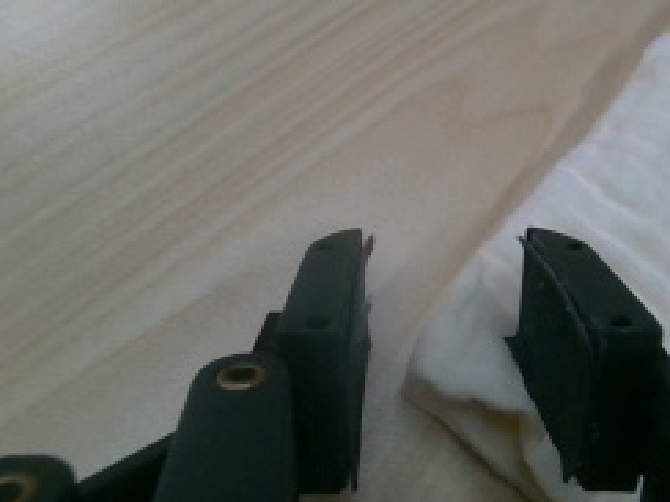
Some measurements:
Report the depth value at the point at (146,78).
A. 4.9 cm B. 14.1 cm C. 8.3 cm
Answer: B
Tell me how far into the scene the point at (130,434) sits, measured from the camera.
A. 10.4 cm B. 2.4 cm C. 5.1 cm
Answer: A
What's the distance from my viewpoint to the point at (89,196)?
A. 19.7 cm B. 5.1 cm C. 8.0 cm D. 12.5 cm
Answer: D
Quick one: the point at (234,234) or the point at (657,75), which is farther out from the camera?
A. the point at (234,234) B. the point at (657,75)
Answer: B
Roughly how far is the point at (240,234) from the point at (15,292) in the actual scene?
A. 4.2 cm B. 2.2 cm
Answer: A
